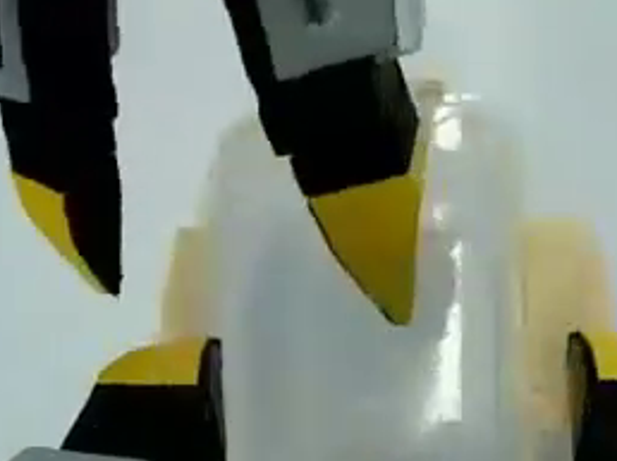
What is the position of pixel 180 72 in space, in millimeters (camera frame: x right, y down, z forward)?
(-89, -102, 325)

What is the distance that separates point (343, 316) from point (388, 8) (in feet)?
0.564

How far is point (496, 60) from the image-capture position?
26.2 centimetres

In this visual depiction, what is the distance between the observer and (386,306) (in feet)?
0.385

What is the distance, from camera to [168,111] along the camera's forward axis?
31.2 centimetres

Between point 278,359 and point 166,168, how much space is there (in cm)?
13.3

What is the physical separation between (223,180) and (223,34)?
0.120 meters

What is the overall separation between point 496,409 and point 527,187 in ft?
0.349

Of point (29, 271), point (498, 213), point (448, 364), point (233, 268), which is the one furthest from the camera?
point (29, 271)

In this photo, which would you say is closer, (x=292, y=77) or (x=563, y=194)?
(x=292, y=77)

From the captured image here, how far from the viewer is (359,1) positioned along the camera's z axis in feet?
0.235

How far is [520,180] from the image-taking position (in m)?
0.229

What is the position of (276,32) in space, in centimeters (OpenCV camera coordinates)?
(-0.6, -3.1, 7.7)

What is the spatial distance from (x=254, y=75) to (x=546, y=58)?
0.763 feet

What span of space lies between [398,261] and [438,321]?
0.387 ft

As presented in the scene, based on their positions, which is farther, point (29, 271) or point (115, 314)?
point (29, 271)

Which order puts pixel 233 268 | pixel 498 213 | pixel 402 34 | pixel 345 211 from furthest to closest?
pixel 233 268 > pixel 498 213 > pixel 345 211 > pixel 402 34

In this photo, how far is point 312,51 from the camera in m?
0.079

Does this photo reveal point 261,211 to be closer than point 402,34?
No

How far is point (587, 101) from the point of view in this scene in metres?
0.235

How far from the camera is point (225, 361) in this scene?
0.233 meters

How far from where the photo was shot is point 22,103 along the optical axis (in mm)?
106

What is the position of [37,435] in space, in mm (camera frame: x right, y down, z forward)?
(-155, 124, 241)
